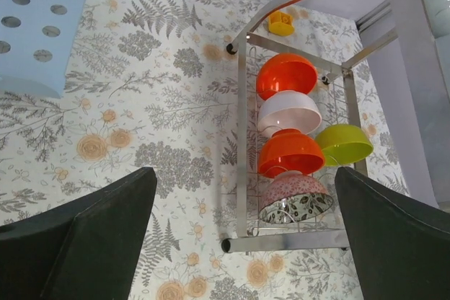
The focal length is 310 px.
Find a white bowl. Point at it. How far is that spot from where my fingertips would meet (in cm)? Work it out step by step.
Where the fingertips would meet: at (247, 169), depth ≈ 14.9 cm
White bowl: at (289, 110), depth ≈ 50.1 cm
Forward = object depth - fingertip depth = 50.1 - 14.9 = 35.2 cm
Right of the fingertips ≈ 6.3 cm
Down from the fingertips ≈ -5.0 cm
Straight-line distance = √(forward² + right² + down²) = √(35.2² + 6.3² + (-5.0)²) = 36.1 cm
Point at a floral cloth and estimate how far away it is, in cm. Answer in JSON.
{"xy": [145, 110], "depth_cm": 50.3}
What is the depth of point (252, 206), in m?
0.548
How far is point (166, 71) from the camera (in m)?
0.548
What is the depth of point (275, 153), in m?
0.473
